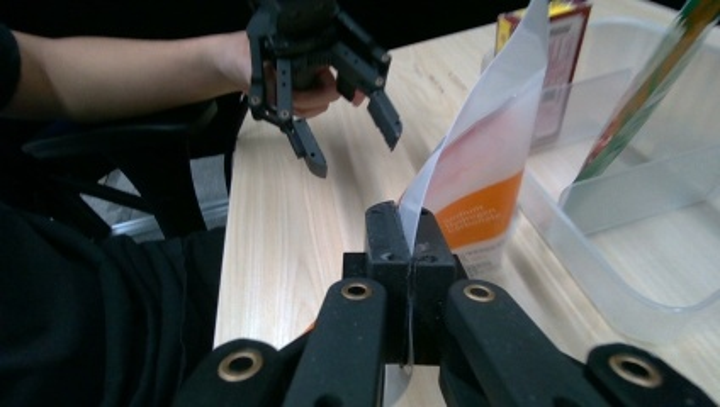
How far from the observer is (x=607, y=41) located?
1.032 feet

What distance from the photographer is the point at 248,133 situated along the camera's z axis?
1.540ft

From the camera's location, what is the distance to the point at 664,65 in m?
0.181

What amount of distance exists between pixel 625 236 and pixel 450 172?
0.203m

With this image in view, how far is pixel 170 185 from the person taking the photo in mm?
514

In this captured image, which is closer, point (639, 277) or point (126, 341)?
point (639, 277)

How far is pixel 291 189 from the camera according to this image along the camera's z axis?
37.5cm

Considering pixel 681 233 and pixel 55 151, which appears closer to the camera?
pixel 681 233

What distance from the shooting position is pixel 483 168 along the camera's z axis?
146 millimetres

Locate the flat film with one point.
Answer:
(484, 185)

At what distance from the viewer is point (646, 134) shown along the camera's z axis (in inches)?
12.38

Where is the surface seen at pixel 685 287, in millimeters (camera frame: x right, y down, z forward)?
(205, 53, 231)

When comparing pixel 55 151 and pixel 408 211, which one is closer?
pixel 408 211

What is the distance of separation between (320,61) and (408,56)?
29.8 centimetres

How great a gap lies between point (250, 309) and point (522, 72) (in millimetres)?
246

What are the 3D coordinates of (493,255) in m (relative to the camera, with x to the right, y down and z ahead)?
(0.069, 0.027, 0.190)

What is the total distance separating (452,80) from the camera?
46.8 centimetres

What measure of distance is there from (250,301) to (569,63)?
310 mm
